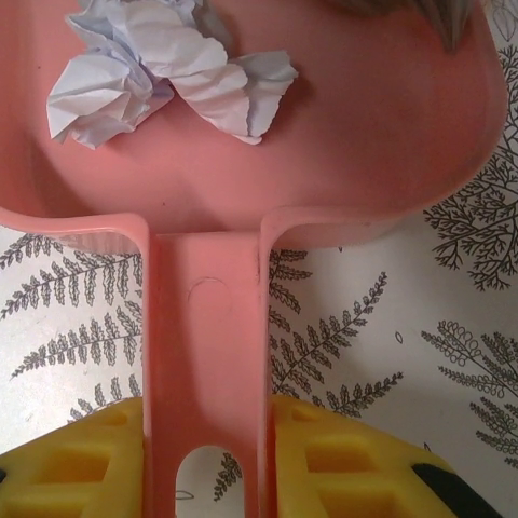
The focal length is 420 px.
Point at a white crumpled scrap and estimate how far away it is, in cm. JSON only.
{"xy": [166, 70], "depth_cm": 10.8}
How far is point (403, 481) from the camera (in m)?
0.063
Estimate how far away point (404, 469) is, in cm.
6.6
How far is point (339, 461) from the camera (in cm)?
7.2
